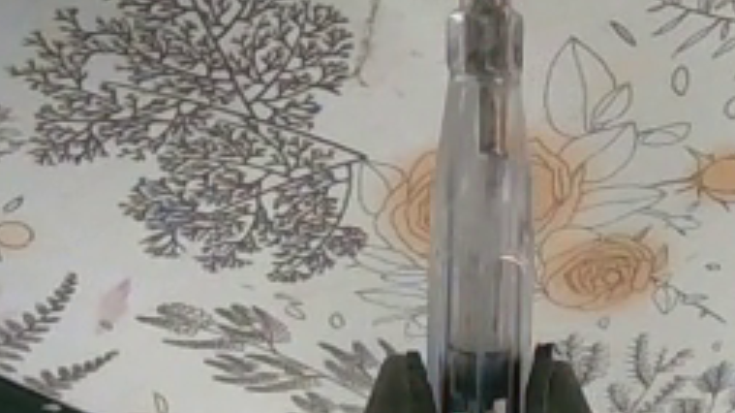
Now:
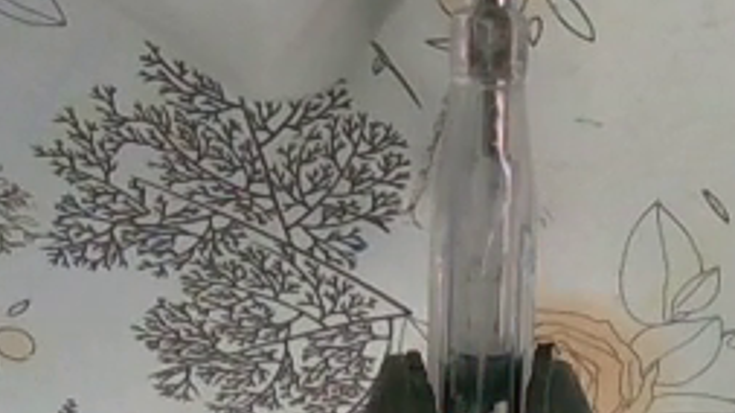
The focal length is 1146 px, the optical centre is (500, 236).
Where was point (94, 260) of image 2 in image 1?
[77, 155]
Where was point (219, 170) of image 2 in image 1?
[181, 64]
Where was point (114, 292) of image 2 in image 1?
[99, 179]
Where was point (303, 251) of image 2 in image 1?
[265, 121]
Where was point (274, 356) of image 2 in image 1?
[249, 209]
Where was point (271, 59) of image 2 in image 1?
out of view
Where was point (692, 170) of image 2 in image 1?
[600, 6]
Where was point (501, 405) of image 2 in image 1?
on the gripper
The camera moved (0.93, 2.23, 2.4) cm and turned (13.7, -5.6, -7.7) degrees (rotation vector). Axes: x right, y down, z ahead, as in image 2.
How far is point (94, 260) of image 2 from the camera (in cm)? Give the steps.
In image 1: (77, 155)
Lens distortion: small
With the camera's turn undone = (77, 155) rotated by (-13.7, 5.6, 7.7) degrees = (194, 381)
Parallax in y = 381 - 260 = 121 px
Pixels from centre = 381 - 236 = 145 px
Depth = (focal length * move down - pixels from centre * move ahead) / parallax = (1146 * 2.23 - 145 * 2.4) / 121 = (2555.58 - 348) / 121 = 2207.58 / 121 = 18.2 cm
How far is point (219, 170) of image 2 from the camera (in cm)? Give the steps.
In image 1: (181, 64)
Lens distortion: small
With the camera's turn undone = (181, 64) rotated by (-13.7, 5.6, 7.7) degrees = (309, 307)
Parallax in y = 307 - 170 = 137 px
Pixels from centre = 307 - 236 = 71 px
Depth = (focal length * move down - pixels from centre * move ahead) / parallax = (1146 * 2.23 - 71 * 2.4) / 137 = (2555.58 - 170.4) / 137 = 2385.18 / 137 = 17.4 cm
